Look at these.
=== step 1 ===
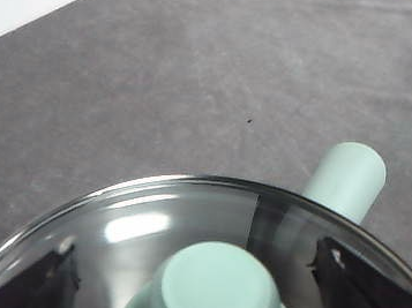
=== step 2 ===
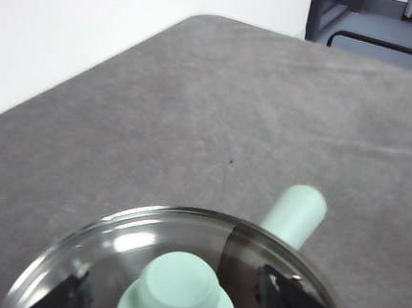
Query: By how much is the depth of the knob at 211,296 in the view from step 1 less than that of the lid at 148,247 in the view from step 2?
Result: 5.1 in
